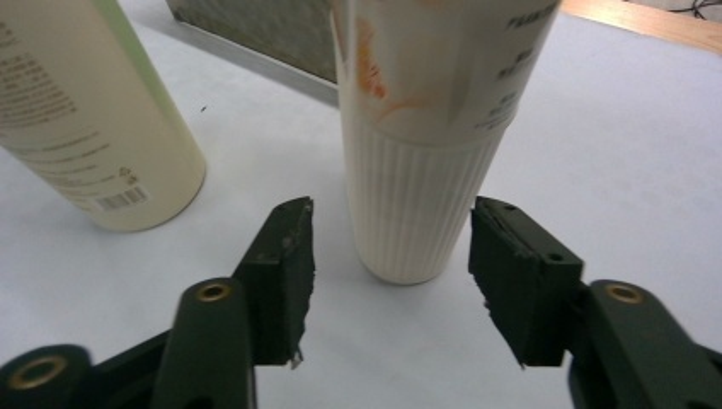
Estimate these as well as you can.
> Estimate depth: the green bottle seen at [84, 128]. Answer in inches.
6.3 inches
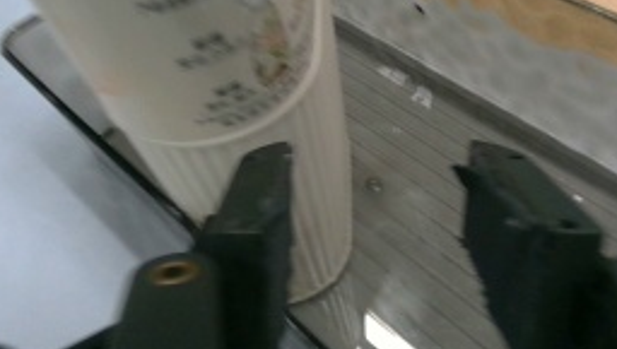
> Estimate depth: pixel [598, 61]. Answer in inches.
7.5 inches
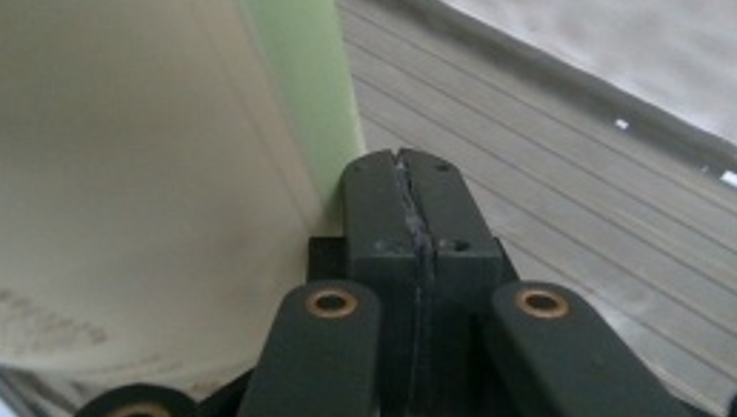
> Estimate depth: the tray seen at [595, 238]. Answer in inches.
6.7 inches
